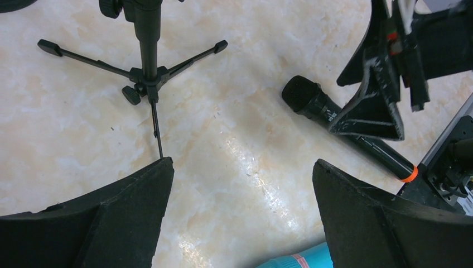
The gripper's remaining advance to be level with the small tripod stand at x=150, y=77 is 12 centimeters.
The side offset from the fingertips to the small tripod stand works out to 9 centimeters to the left.
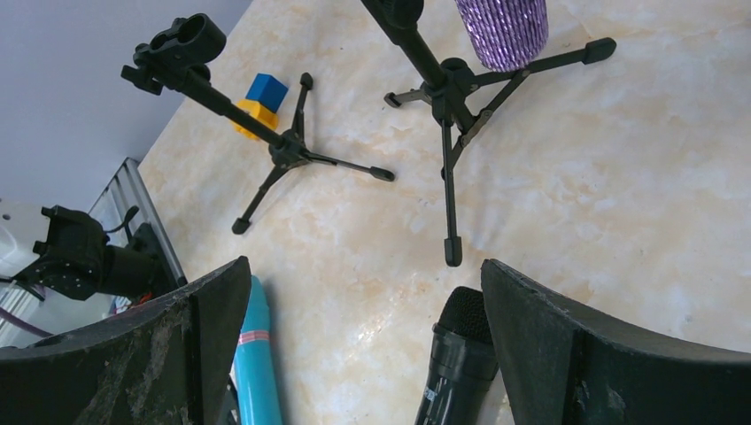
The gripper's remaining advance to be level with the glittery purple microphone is 10 centimeters.
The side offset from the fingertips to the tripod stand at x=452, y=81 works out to 6 centimeters to the right.
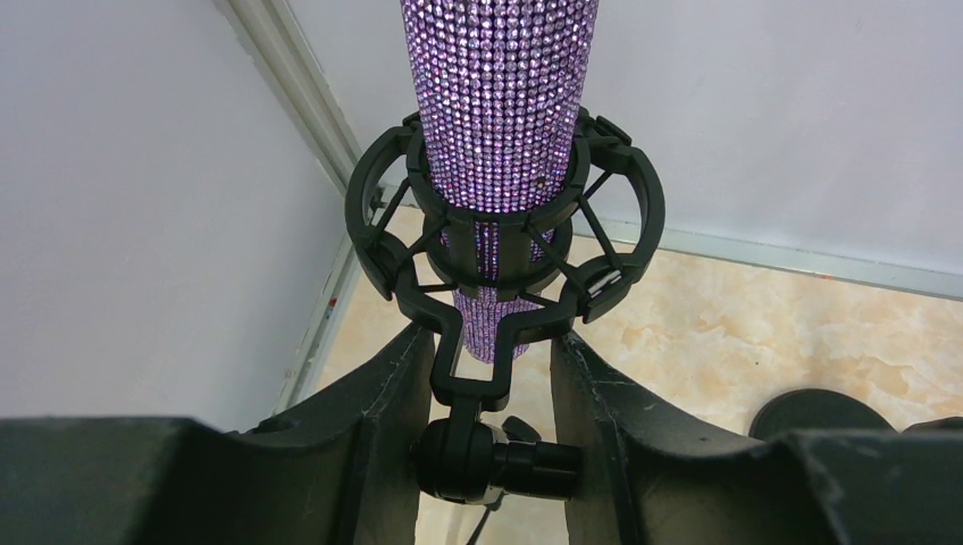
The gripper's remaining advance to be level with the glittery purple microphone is 1 centimeter.
